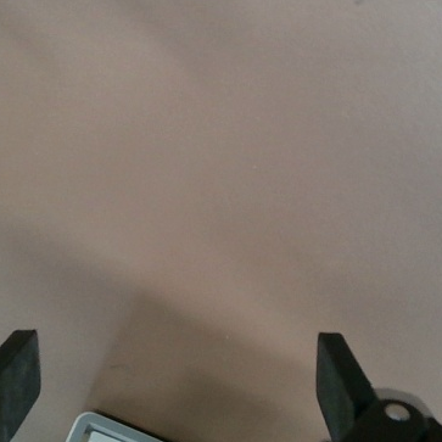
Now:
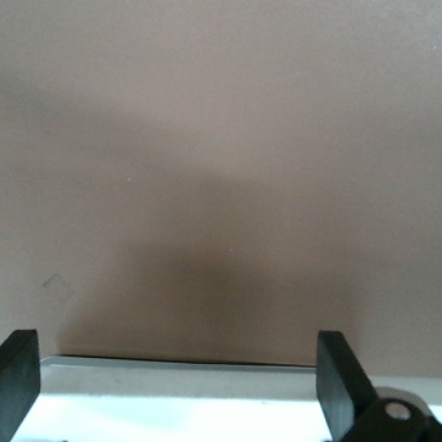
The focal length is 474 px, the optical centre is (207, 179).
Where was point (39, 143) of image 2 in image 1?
[167, 286]
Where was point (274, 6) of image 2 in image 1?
[418, 292]
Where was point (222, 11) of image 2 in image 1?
[375, 276]
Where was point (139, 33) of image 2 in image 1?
[298, 259]
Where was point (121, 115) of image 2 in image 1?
[248, 299]
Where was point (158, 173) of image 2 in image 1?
[254, 345]
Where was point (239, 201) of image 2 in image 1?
[306, 386]
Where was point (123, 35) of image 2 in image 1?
[284, 255]
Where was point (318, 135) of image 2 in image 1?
[394, 377]
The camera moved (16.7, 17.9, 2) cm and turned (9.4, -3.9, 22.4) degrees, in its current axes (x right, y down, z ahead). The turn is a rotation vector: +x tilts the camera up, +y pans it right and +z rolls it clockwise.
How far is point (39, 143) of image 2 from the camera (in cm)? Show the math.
Match in image 1: (167, 286)
Lens distortion: small
Corrected for the turn = (167, 286) rotated by (-9.4, 3.9, -22.4) degrees = (259, 371)
Disparity in y = 371 - 143 = 228 px
Pixels from centre = 371 - 179 = 192 px
Depth = (focal length * move down - pixels from centre * move ahead) / disparity = (474 * 17.9 - 192 * 2) / 228 = (8484.6 - 384) / 228 = 8100.6 / 228 = 35.5 cm
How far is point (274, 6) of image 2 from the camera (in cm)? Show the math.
Match in image 1: (418, 292)
Lens distortion: small
Corrected for the turn = (418, 292) rotated by (-9.4, 3.9, -22.4) degrees = (512, 277)
Disparity in y = 277 - 6 = 271 px
Pixels from centre = 277 - 179 = 98 px
Depth = (focal length * move down - pixels from centre * move ahead) / disparity = (474 * 17.9 - 98 * 2) / 271 = (8484.6 - 196) / 271 = 8288.6 / 271 = 30.6 cm
